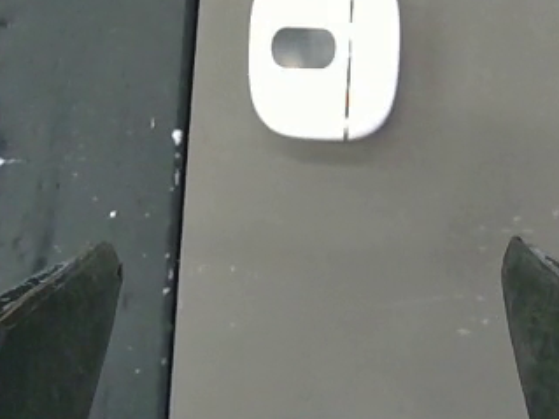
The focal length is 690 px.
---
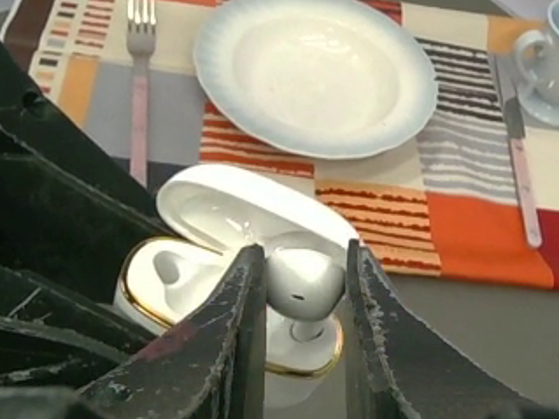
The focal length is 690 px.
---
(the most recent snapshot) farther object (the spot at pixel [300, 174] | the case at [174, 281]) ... the spot at pixel [300, 174]
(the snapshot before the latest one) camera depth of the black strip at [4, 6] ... 22.0 centimeters
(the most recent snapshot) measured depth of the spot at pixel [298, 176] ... 54.4 centimeters
